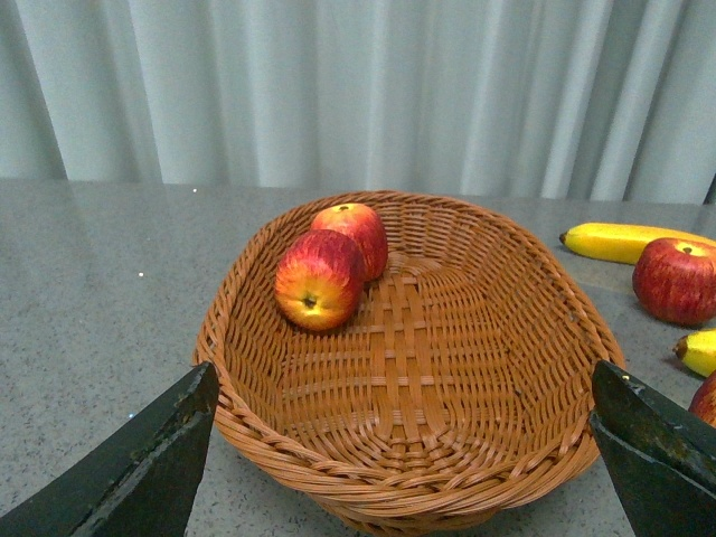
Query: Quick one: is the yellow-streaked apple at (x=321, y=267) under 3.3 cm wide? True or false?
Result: false
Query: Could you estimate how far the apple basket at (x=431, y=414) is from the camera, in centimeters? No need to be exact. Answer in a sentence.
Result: The apple basket at (x=431, y=414) has a depth from the camera of 27 cm.
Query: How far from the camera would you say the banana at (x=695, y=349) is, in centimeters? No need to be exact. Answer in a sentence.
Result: From the viewpoint of this photo, the banana at (x=695, y=349) is 32 cm away.
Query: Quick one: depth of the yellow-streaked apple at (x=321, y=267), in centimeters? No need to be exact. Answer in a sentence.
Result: The yellow-streaked apple at (x=321, y=267) lies at roughly 31 cm from the camera.
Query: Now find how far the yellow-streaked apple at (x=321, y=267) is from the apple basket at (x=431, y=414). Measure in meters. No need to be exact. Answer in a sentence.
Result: The distance separating the apple basket at (x=431, y=414) and the yellow-streaked apple at (x=321, y=267) is roughly 0.12 m.
